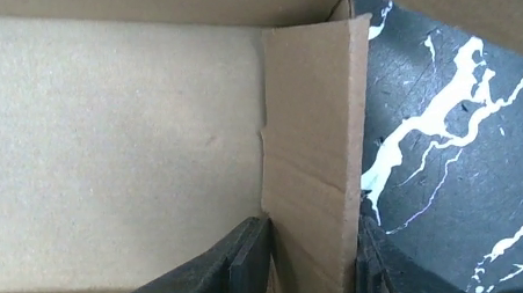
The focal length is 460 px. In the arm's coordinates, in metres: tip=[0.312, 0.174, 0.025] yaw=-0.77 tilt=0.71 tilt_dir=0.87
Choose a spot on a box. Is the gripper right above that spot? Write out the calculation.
Box: pixel (126, 21)
Where the gripper would land: (305, 224)
Error right in the picture ~ -0.051 m
Error up in the picture ~ 0.063 m
Picture right, in the arm's axes = (cos(yaw), sin(yaw)) = (cos(-0.77), sin(-0.77)) = (0.718, -0.696)
Picture up, in the arm's axes = (-sin(yaw), cos(yaw)) = (0.696, 0.718)
Move = error right * picture right + error up * picture up = -0.051 * (0.718, -0.696) + 0.063 * (0.696, 0.718) = (0.007, 0.081) m
Goal = tip + move = (0.312, 0.174) + (0.007, 0.081) = (0.319, 0.255) m
Length of the move = sqrt(0.007**2 + 0.081**2) = 0.081 m
Lined up (within 0.02 m)? 0.081 >= 0.02, so no
